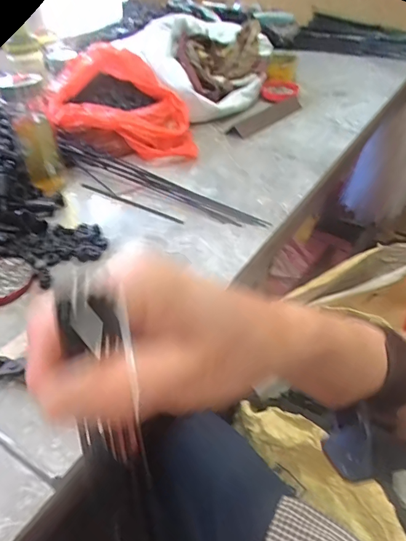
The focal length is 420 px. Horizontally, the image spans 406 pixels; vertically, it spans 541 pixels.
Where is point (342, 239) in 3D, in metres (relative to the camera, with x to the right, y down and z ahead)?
(0.559, -0.124, 1.694)

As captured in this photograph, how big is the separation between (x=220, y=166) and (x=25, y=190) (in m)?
0.324

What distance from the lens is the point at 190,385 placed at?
0.179m

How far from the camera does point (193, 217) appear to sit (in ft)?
2.111

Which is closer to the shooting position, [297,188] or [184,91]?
[297,188]

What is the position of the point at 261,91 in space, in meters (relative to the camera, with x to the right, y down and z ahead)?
(0.136, -0.418, 0.993)

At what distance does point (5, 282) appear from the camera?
53.4cm

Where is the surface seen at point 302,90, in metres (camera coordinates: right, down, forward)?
(0.234, -0.424, 1.000)

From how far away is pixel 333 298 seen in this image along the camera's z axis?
2.331ft

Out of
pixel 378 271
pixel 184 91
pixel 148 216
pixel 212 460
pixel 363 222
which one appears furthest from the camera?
pixel 363 222

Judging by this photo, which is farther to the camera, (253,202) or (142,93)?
(142,93)

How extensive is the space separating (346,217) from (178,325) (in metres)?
1.558

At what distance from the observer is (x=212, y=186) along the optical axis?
69.9 centimetres

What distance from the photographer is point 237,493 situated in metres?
0.476

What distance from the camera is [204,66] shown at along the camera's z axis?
893 mm

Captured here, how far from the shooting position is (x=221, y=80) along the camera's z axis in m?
0.921

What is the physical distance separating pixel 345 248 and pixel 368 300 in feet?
3.226

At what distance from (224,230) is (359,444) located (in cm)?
40.4

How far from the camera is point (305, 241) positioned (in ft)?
5.875

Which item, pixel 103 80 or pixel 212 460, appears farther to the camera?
pixel 103 80

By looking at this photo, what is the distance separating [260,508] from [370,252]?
1.470ft

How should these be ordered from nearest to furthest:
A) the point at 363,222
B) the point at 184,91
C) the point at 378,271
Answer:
the point at 378,271 → the point at 184,91 → the point at 363,222

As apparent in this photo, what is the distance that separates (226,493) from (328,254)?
1189 mm
